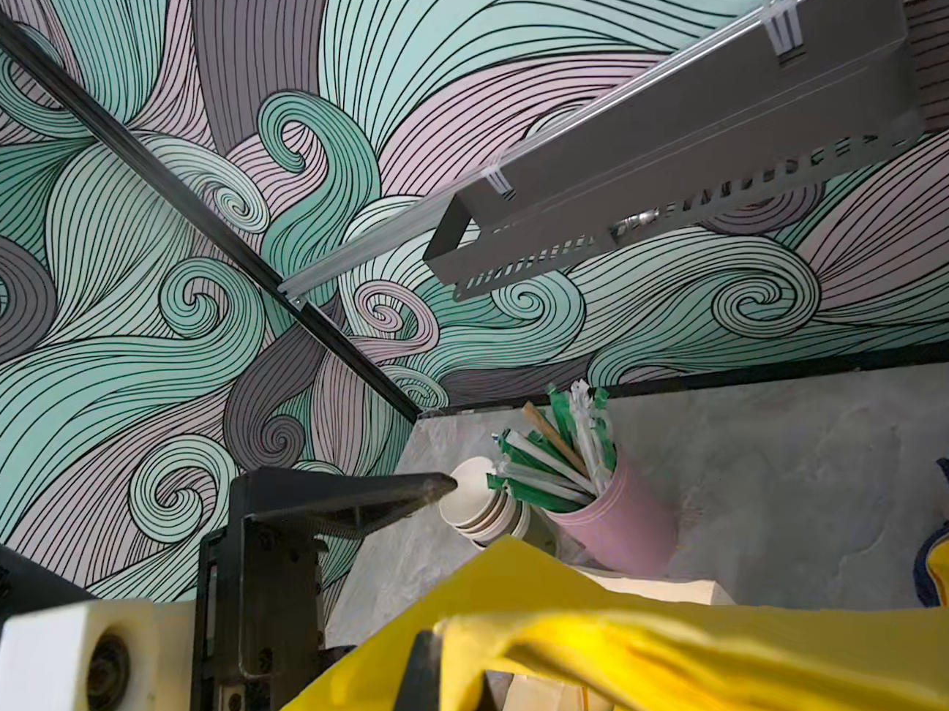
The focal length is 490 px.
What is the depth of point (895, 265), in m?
0.512
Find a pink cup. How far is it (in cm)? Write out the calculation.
Position in the image: (624, 527)
Edge pixels: (590, 554), (656, 500)
Apparent size = √((656 − 590)² + (554 − 500)²) = 85 px
True size ≈ 9.0 cm
Depth = focal length × true size ÷ apparent size = 490 × 9.0 ÷ 85 = 51.9 cm
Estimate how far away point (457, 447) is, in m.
0.964
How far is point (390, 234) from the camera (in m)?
0.738
